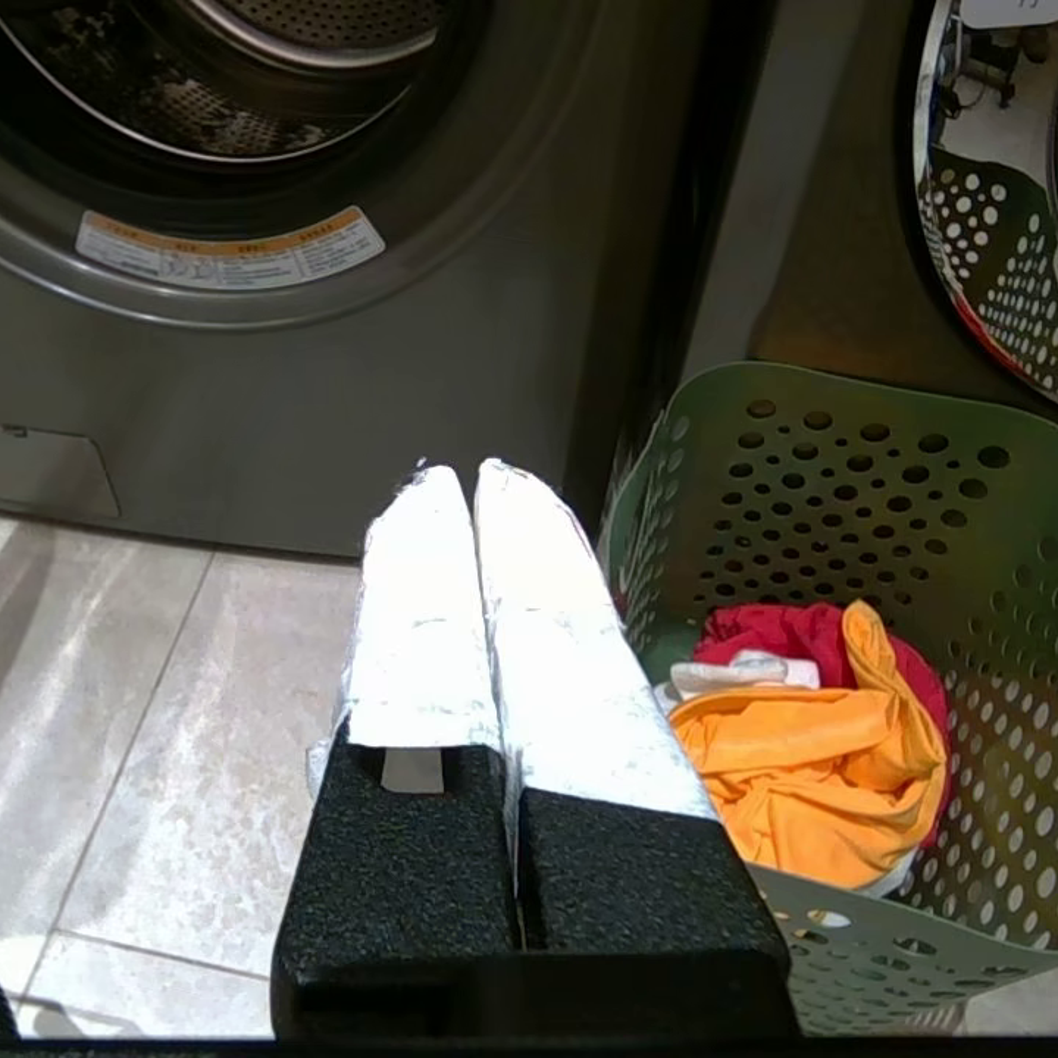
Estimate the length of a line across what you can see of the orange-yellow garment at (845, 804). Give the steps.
True size ≈ 13.9 cm
Endpoints: (783, 686), (883, 875)
Apparent size = sqrt((883 - 783)^2 + (875 - 686)^2) = 214 px
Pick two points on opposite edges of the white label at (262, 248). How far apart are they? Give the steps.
True size ≈ 25.3 cm
Endpoints: (81, 253), (385, 246)
Apparent size = sqrt((385 - 81)^2 + (253 - 246)^2) = 304 px
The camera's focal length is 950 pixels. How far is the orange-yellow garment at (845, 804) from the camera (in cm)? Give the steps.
Distance = focal length * true size / apparent size = 950 * 13.9 / 214 = 61.7 cm
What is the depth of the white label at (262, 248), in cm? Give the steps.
Distance = focal length * true size / apparent size = 950 * 25.3 / 304 = 79.1 cm
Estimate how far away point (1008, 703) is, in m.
0.66
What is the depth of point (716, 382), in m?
0.69
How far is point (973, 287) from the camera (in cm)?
58.5
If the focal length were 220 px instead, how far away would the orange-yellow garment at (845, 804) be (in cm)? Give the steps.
Distance = focal length * true size / apparent size = 220 * 13.9 / 214 = 14.3 cm
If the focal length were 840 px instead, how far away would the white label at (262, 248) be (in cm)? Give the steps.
Distance = focal length * true size / apparent size = 840 * 25.3 / 304 = 69.9 cm
